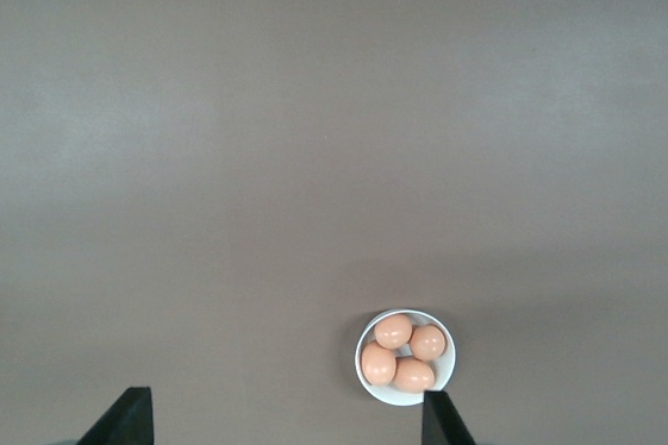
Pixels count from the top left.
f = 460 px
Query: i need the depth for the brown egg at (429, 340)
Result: Approx. 0.543 m
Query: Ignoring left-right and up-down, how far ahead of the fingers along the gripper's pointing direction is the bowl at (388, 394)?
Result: Approx. 0.373 m
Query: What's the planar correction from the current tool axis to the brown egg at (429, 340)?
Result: Right by 0.141 m; down by 0.112 m
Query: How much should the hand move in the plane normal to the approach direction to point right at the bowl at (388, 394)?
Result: Right by 0.095 m; down by 0.181 m
